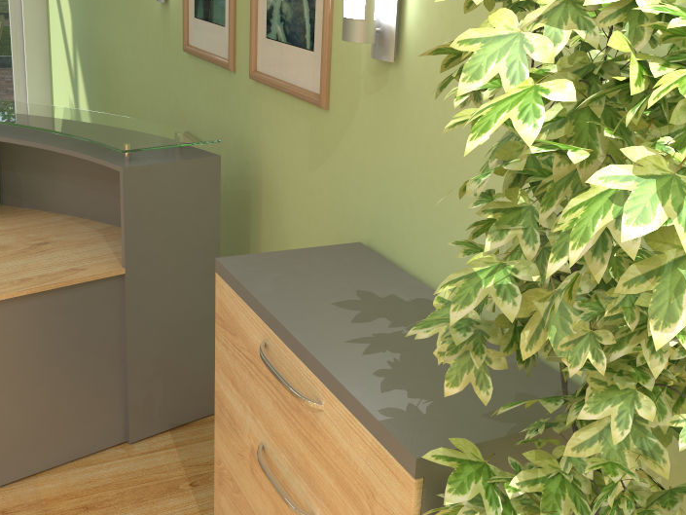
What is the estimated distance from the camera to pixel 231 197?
12.4 feet

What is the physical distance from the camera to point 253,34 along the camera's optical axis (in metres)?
3.30

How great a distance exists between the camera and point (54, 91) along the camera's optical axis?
26.1 ft

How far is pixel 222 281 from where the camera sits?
243 cm

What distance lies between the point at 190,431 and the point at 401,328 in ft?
5.42

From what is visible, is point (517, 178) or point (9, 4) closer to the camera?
point (517, 178)

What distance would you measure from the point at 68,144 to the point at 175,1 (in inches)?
51.2

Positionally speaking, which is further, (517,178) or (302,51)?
(302,51)

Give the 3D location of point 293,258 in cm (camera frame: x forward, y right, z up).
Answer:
(249, -14, 0)

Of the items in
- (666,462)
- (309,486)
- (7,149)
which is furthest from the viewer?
(7,149)

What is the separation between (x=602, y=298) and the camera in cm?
110

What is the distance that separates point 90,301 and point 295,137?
917mm

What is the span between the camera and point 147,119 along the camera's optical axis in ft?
16.3

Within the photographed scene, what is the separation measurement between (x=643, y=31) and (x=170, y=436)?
2.81 metres

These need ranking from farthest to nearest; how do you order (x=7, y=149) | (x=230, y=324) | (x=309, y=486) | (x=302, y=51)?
1. (x=7, y=149)
2. (x=302, y=51)
3. (x=230, y=324)
4. (x=309, y=486)

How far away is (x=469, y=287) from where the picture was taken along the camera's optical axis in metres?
1.14

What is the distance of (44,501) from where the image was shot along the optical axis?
9.81ft

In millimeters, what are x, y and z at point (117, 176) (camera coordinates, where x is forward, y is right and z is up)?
(3476, -898, 323)

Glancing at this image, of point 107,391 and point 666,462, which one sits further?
point 107,391

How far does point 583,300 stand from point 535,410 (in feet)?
2.13

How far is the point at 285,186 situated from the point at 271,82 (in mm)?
386

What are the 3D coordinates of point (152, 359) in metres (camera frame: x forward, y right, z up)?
(3.29, -0.71, -0.38)

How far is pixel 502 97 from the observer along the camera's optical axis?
986 mm
